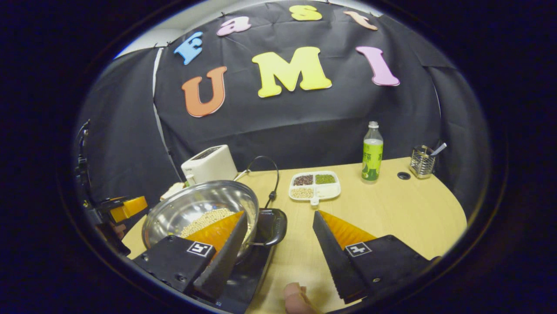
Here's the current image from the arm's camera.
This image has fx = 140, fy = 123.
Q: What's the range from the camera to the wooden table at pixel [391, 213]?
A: Somewhere near 24.0cm.
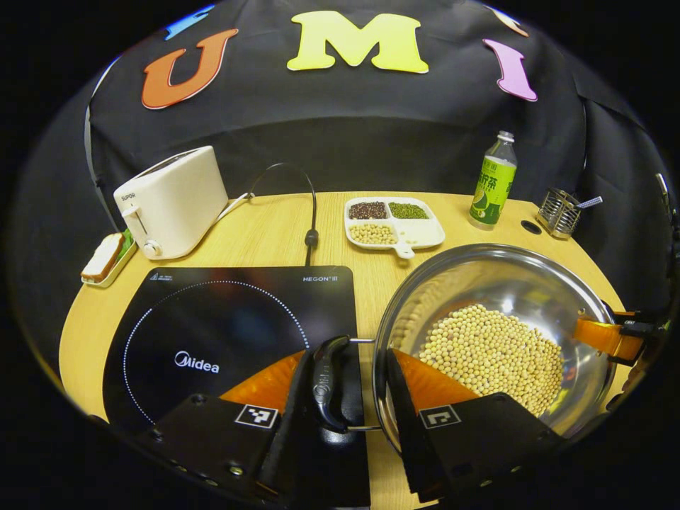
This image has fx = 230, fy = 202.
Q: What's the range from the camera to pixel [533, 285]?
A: Somewhere near 17.2cm.
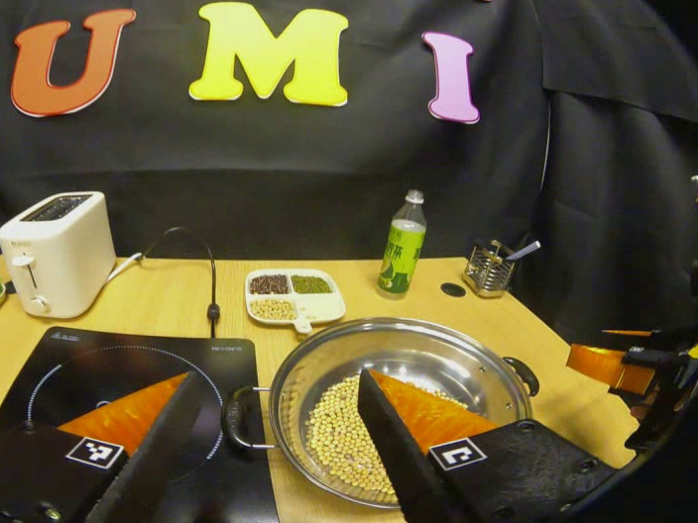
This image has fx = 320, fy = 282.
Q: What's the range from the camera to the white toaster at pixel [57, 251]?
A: Somewhere near 27.4cm.
